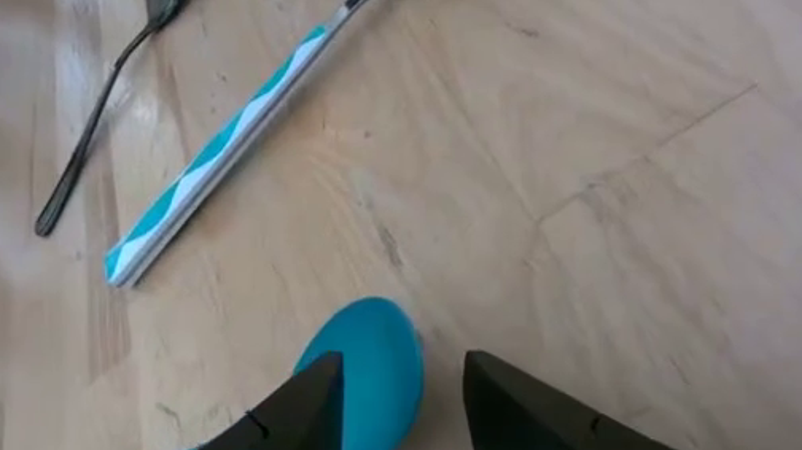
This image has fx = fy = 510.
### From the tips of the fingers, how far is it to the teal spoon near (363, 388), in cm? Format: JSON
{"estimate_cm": 1.1}

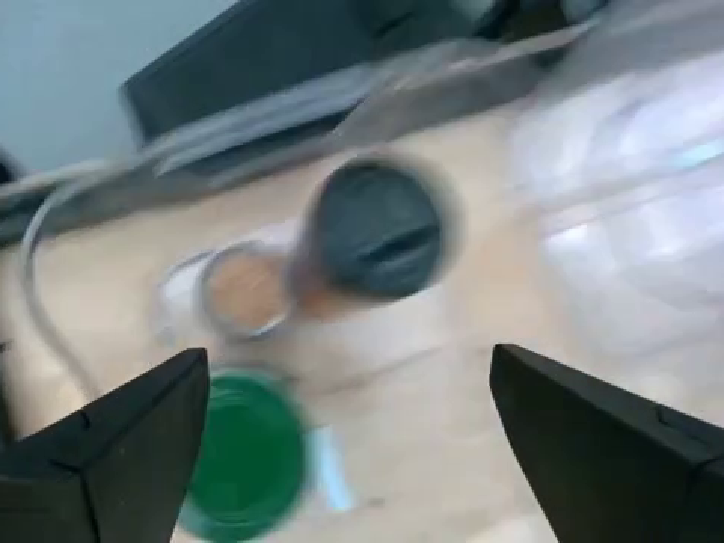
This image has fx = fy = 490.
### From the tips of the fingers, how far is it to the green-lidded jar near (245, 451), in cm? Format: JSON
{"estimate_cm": 4.0}

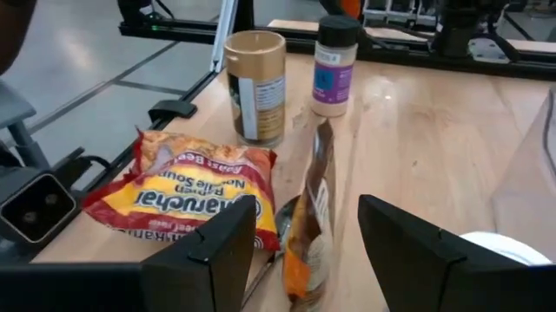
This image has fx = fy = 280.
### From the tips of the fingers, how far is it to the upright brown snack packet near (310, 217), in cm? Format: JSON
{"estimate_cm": 1.3}

